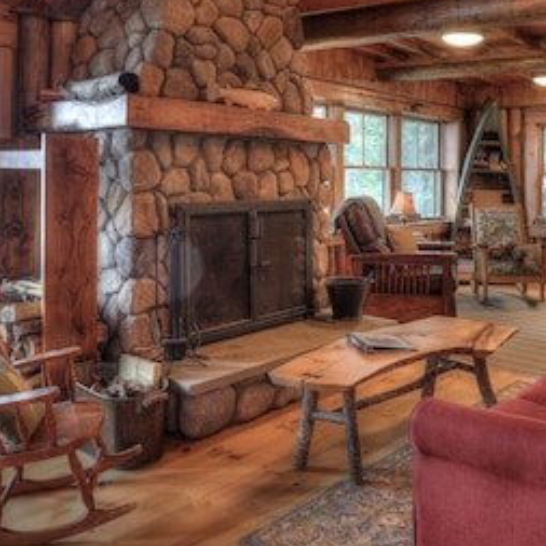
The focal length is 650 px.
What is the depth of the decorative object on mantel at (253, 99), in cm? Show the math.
Opposite edges: (219, 96), (279, 102)
True size ≈ 36.9 cm
Apparent size = √((279 - 219)² + (102 - 96)²) = 60 px
Distance = focal length · true size / apparent size = 650 · 36.9 / 60 = 399.8 cm
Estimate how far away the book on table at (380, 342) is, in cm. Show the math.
Opposite edges: (348, 341), (413, 345)
True size ≈ 30.4 cm
Apparent size = √((413 - 348)² + (345 - 341)²) = 65 px
Distance = focal length · true size / apparent size = 650 · 30.4 / 65 = 304.0 cm
